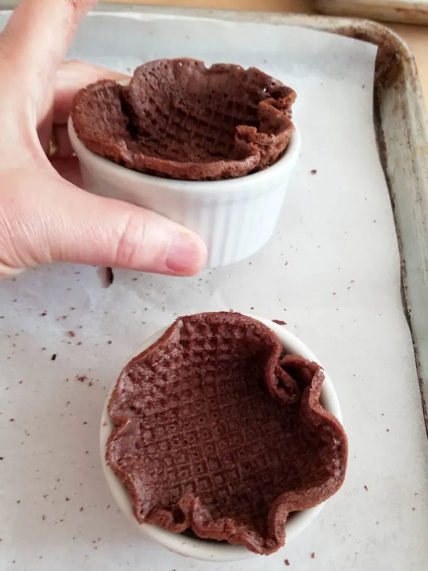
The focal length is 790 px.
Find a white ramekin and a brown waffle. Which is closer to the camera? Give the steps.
White ramekin: at (201, 544), depth ≈ 27.9 cm
Brown waffle: at (223, 433), depth ≈ 30.8 cm
Depths: 27.9 < 30.8
Closer: white ramekin
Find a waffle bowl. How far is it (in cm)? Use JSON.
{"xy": [263, 455], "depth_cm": 30.2}
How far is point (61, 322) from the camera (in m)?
0.368
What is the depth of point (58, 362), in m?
0.355
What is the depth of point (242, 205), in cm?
33.7
